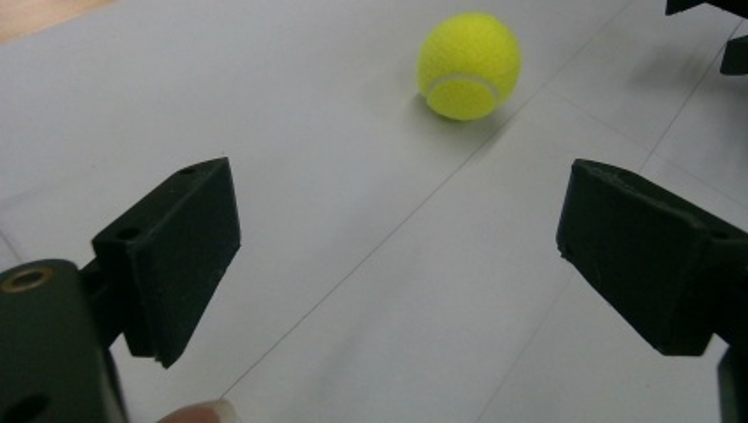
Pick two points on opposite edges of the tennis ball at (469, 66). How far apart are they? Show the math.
Physical size ≈ 6.2 cm
Opposite edges: (418, 66), (519, 66)
Apparent size = 519 − 418 = 101 px
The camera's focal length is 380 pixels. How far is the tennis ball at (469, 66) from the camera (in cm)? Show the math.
Distance = focal length × physical size ÷ apparent size = 380 × 6.2 ÷ 101 = 23.3 cm
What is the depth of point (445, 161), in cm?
25.3
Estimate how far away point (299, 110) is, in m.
0.26
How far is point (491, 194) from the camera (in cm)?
24.3
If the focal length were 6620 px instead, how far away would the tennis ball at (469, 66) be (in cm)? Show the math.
Distance = focal length × physical size ÷ apparent size = 6620 × 6.2 ÷ 101 = 406.4 cm
